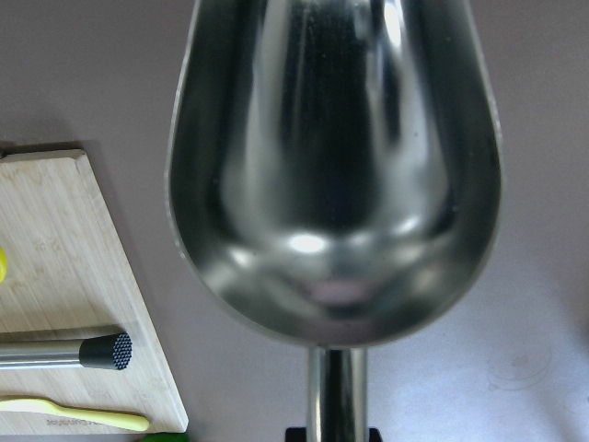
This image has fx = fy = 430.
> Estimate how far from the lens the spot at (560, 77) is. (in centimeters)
About 27.4 centimeters.
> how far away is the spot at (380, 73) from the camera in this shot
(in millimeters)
I'd say 140 millimeters.
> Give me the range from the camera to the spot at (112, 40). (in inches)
Estimated at 10.8 inches.
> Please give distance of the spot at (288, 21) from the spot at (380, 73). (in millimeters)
Somewhere around 34 millimeters.
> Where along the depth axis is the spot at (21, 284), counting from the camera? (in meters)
That's 0.363 meters.
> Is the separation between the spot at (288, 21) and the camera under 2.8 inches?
Nope.
